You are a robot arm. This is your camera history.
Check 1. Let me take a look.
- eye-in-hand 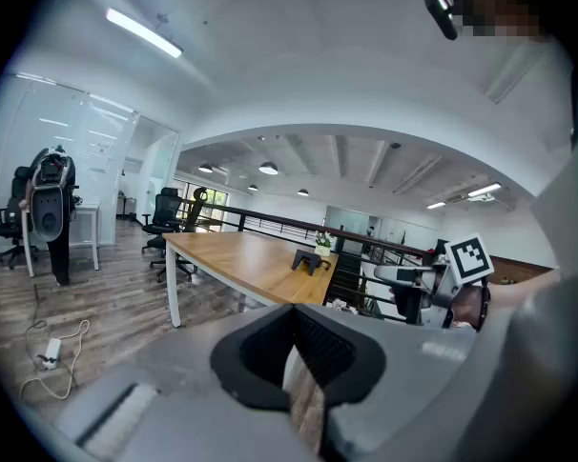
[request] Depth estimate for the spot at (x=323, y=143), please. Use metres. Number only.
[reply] 3.83
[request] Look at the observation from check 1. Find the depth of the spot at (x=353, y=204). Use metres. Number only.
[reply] 5.30
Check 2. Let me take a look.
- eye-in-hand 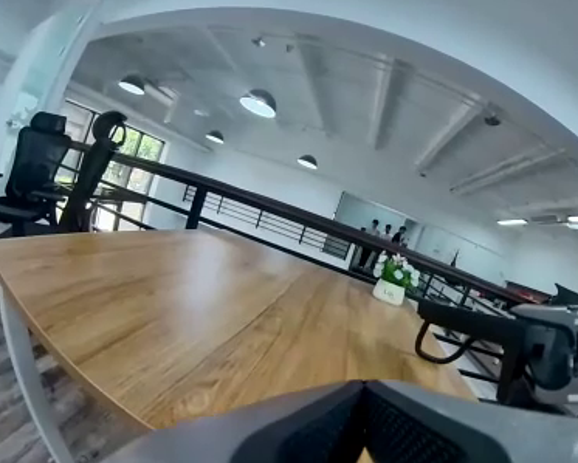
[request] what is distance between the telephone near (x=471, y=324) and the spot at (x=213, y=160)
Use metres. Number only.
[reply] 6.71
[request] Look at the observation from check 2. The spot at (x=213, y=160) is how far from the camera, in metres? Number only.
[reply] 6.23
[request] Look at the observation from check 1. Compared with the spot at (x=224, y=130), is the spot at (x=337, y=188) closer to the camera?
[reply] no
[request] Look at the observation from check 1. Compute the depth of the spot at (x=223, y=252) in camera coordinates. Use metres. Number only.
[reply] 0.72
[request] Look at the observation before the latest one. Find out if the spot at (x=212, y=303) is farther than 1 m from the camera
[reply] yes
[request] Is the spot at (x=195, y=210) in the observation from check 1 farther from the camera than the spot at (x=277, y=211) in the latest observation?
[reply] yes
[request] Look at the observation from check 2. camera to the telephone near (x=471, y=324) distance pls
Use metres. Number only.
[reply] 0.23
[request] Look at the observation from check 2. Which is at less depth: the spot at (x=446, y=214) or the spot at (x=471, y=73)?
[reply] spot at (x=471, y=73)
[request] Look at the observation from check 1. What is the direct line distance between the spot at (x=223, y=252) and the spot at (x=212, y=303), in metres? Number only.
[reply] 0.98
